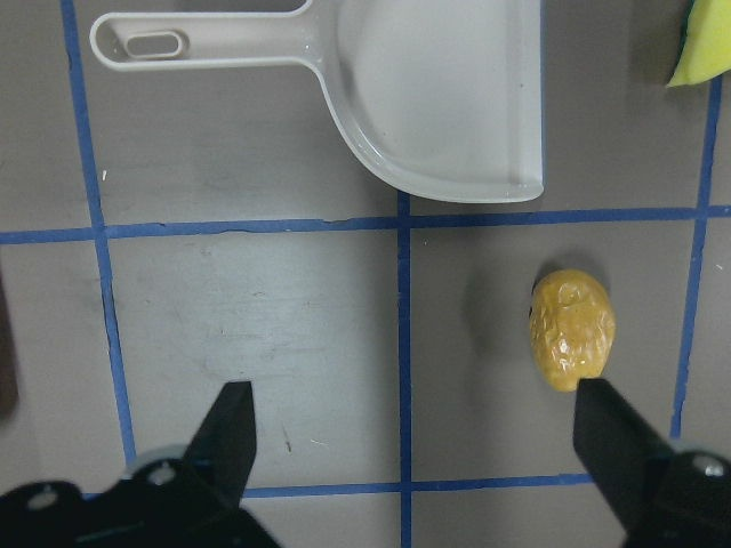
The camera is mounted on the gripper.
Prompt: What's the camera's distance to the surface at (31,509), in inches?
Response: About 3.5 in

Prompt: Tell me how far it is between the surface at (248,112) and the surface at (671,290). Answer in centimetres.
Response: About 36.9 cm

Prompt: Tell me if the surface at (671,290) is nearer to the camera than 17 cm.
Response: No

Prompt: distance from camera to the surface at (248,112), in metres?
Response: About 0.409 m

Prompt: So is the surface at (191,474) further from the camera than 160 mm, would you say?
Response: No

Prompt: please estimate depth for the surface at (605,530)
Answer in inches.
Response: About 18.0 in

